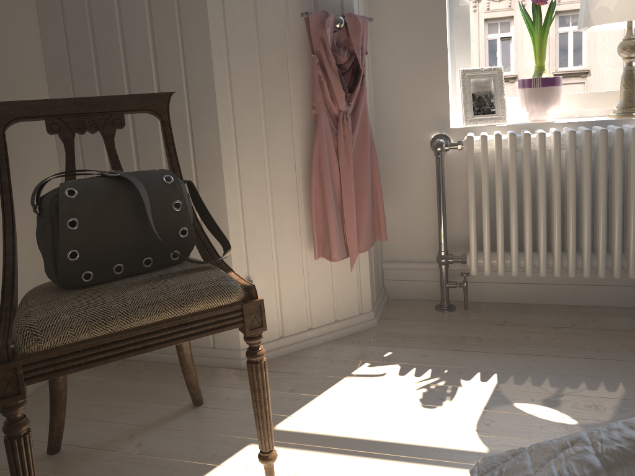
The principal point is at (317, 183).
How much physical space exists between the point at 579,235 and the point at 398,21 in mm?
1034

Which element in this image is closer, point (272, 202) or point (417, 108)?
point (272, 202)

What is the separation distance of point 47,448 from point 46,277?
1.90 ft

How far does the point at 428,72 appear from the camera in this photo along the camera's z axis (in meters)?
2.10

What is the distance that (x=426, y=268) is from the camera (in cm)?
221

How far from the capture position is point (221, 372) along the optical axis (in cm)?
175

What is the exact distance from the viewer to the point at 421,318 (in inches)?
80.8

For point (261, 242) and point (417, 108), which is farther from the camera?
point (417, 108)

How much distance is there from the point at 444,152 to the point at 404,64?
38cm

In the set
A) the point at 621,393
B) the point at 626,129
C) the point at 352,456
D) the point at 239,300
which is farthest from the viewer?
the point at 626,129

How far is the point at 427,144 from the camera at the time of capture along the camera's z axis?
214 centimetres

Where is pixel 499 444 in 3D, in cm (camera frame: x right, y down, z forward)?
(43, 62, 130)

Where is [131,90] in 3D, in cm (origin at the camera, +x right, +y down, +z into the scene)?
(-59, -29, 173)

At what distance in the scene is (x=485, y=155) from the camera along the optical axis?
193 centimetres

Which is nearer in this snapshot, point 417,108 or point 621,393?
point 621,393

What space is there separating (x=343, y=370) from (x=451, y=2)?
5.03 ft

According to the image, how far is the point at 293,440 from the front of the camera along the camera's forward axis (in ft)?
4.51

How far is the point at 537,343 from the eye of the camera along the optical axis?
180cm

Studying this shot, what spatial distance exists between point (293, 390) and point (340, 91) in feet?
3.06

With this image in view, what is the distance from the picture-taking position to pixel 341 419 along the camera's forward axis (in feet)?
4.75

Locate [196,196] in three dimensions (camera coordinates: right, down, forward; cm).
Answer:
(-29, 3, 134)

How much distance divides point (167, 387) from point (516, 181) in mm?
1345

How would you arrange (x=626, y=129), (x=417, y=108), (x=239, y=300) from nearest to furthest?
(x=239, y=300) < (x=626, y=129) < (x=417, y=108)
